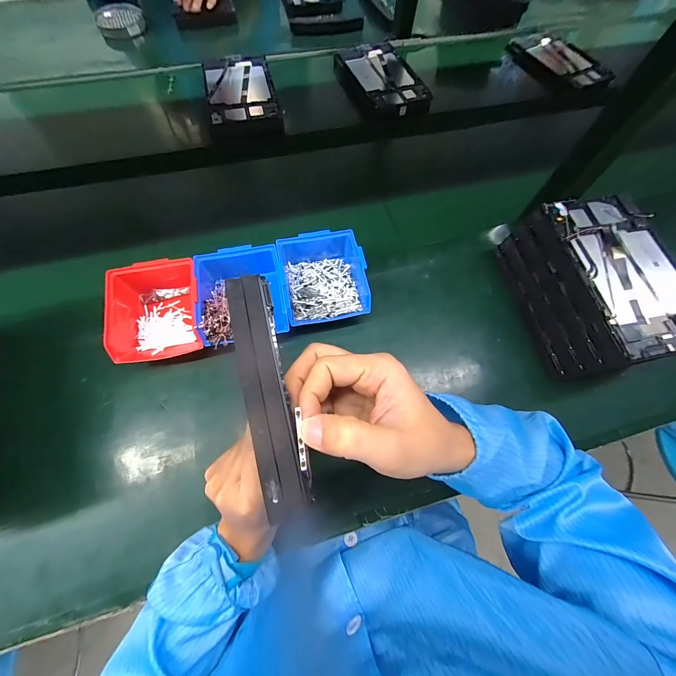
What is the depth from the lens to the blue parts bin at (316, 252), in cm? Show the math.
Edge pixels: (317, 231), (332, 321)
Real size parallel to the image plane ~ 14.5 cm
Size in pixels = sqrt((332 - 317)**2 + (321 - 231)**2) = 91 px
Focal length ~ 290 px
Distance = focal length * real size / size in pixels = 290 * 14.5 / 91 = 46.2 cm
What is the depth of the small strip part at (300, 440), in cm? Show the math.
Edge pixels: (298, 407), (304, 471)
Real size parallel to the image plane ~ 4.0 cm
Size in pixels = sqrt((304 - 298)**2 + (471 - 407)**2) = 64 px
Distance = focal length * real size / size in pixels = 290 * 4.0 / 64 = 18.1 cm
